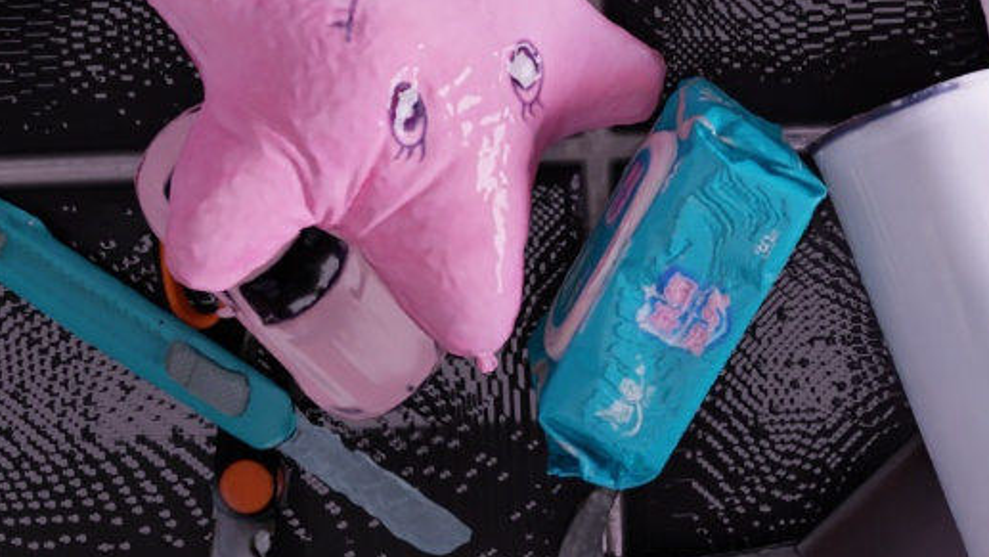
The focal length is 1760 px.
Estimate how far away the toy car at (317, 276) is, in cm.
58.4
